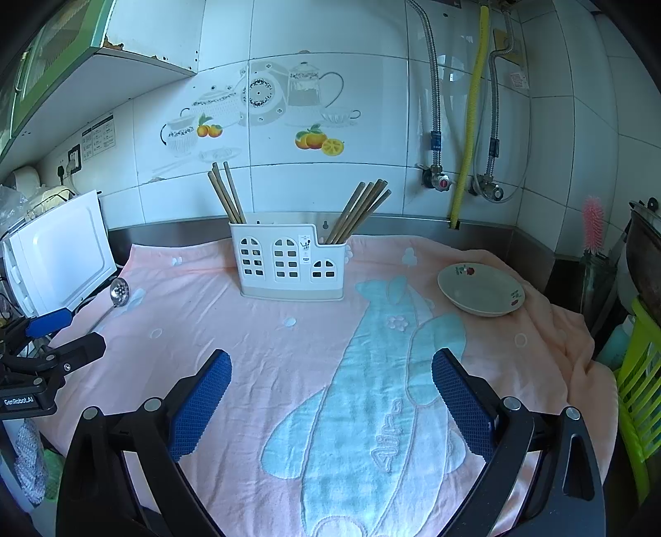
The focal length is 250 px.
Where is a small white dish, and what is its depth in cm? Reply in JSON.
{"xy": [480, 289], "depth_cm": 45.2}
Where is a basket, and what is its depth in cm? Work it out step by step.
Position in the image: (283, 262)
Edge pixels: (235, 255), (344, 261)
Apparent size = √((344 - 235)² + (261 - 255)²) = 109 px
Physical size ≈ 18.9 cm
Distance from the camera = focal length · physical size / apparent size = 250 · 18.9 / 109 = 43.3 cm
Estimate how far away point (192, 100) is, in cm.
39.4
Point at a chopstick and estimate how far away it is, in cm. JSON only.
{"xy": [341, 222], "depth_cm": 36.8}
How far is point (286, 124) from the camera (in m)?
0.439
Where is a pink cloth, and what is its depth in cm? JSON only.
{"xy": [186, 308], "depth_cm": 41.6}
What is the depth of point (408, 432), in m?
0.232
